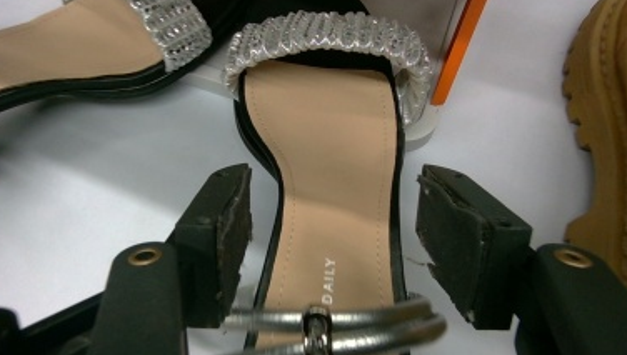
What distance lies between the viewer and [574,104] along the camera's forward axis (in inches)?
8.17

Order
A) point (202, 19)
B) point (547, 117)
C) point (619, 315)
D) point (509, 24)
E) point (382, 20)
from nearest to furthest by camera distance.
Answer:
1. point (619, 315)
2. point (382, 20)
3. point (202, 19)
4. point (547, 117)
5. point (509, 24)

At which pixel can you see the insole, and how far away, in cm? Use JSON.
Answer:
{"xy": [326, 135], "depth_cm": 16.8}

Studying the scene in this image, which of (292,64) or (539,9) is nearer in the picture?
(292,64)

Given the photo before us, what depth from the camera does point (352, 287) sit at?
0.410 ft

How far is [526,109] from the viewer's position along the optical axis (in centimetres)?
21.5

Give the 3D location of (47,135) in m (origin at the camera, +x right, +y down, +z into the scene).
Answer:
(-0.153, -0.024, 0.201)

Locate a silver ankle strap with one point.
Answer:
[326, 325]

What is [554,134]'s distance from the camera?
0.681ft

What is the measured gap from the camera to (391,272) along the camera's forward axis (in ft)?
0.425

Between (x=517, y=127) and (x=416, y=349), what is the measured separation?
5.35 inches

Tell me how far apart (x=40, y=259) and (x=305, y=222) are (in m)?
0.136

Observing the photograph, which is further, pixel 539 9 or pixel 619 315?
pixel 539 9

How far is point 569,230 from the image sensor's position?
17.9 cm

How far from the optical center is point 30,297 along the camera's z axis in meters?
0.164

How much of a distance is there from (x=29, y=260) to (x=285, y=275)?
136mm

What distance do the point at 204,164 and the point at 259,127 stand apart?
4.3 centimetres

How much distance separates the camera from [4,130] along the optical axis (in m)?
0.202

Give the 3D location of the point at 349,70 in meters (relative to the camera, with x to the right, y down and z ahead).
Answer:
(0.018, -0.055, 0.186)
